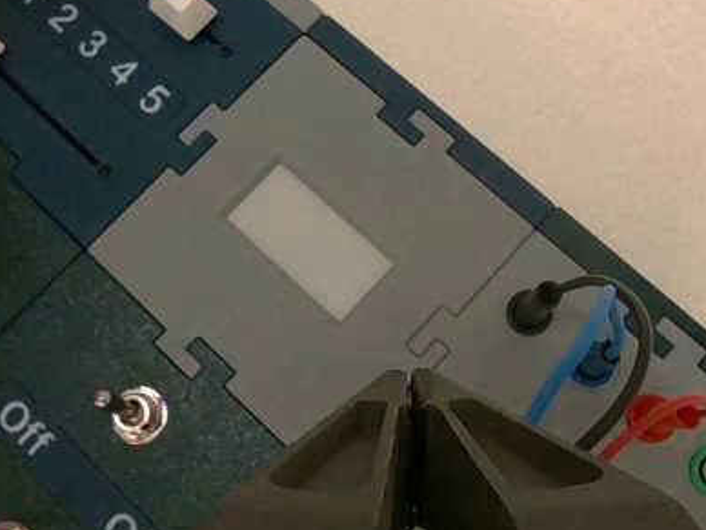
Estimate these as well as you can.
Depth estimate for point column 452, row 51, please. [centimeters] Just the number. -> 34.6
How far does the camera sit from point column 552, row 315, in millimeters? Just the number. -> 230
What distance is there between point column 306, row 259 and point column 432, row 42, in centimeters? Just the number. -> 15.4
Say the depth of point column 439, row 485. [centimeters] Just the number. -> 11.4
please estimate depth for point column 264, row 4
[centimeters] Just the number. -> 25.8
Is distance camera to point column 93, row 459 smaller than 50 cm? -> Yep.
